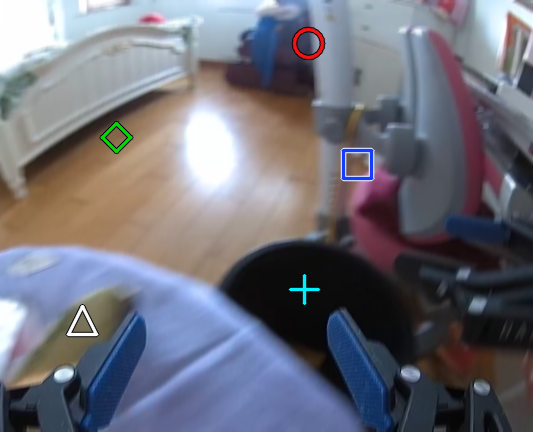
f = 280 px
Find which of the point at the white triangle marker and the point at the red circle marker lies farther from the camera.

point at the red circle marker

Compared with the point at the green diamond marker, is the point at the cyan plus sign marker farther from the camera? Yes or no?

no

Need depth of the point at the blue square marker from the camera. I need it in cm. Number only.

156.7

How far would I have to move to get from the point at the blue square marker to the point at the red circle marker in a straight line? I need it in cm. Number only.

148.2

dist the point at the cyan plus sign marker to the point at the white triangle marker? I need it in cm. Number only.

35.3

